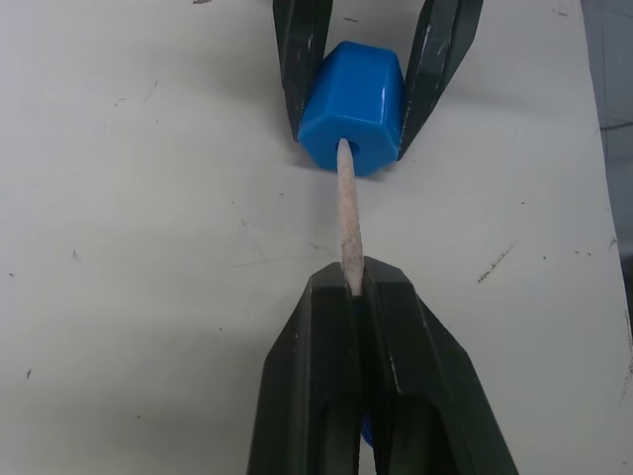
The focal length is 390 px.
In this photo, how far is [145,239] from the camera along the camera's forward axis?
116mm

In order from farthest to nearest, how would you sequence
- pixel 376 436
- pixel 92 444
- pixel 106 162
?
pixel 106 162, pixel 92 444, pixel 376 436

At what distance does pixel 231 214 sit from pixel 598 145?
13.7cm

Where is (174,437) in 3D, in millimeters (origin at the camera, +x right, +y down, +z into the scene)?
(-35, 49, 95)

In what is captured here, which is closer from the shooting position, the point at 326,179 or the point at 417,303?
the point at 417,303

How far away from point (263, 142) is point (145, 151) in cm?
3.9

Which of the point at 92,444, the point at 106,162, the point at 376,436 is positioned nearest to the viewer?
the point at 376,436

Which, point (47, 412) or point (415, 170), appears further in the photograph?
point (415, 170)

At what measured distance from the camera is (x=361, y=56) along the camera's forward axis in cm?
11.5

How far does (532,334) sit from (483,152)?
6.4 cm

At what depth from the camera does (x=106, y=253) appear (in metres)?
0.114

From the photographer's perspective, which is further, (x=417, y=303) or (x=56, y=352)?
(x=56, y=352)

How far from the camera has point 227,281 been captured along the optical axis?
0.369 feet

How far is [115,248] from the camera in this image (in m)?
0.114

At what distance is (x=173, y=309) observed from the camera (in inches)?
4.26

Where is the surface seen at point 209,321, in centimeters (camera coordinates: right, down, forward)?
(-3.0, 2.3, 10.8)

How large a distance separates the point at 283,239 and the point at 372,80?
53 mm

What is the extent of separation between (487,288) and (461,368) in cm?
6.1

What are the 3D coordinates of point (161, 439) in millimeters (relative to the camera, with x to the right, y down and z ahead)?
(-38, 50, 94)

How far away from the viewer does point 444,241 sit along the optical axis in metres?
0.122

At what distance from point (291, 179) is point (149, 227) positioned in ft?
0.152

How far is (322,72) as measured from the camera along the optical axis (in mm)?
118

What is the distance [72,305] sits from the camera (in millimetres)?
107
